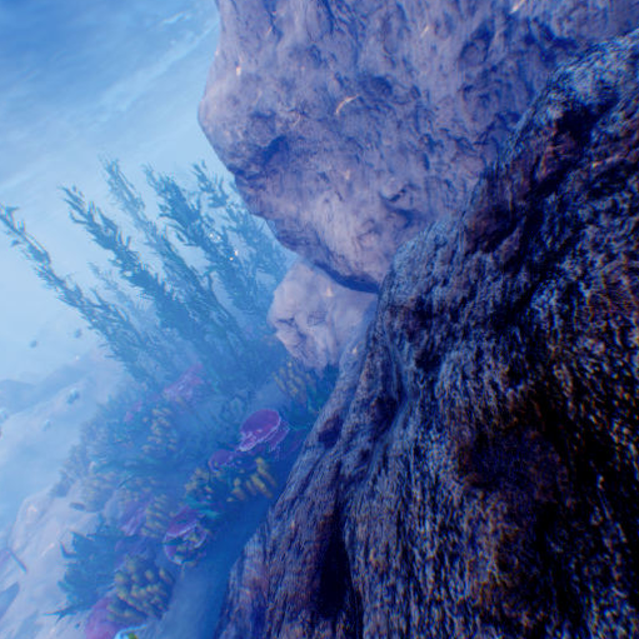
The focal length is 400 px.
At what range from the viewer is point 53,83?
16.6 m

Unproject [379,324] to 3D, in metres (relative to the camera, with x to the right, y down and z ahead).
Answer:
(0.53, 0.04, 3.59)

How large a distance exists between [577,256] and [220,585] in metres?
7.34

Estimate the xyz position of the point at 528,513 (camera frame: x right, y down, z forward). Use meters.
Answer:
(0.74, 0.69, 1.49)

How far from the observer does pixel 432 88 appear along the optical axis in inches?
224

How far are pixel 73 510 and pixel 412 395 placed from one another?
580 inches

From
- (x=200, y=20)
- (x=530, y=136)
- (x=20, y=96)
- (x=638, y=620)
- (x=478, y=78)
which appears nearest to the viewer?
(x=638, y=620)

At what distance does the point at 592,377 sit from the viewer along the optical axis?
137 centimetres

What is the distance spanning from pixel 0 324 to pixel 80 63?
5392 centimetres

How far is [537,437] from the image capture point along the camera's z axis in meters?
1.53

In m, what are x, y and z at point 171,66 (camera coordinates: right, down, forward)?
(-9.71, -16.65, 25.26)

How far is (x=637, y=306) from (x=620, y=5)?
3858mm

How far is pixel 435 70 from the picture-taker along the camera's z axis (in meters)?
5.55

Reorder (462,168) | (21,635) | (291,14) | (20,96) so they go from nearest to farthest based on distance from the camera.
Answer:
(462,168), (291,14), (21,635), (20,96)

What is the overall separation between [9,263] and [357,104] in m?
83.3

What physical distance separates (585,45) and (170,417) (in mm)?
12239

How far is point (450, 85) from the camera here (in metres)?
5.44

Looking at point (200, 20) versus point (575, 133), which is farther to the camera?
point (200, 20)

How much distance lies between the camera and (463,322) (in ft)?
7.64

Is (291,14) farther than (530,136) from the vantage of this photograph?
Yes

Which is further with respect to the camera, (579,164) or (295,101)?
(295,101)

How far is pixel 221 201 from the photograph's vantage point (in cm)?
1383

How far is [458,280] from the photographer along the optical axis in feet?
8.74
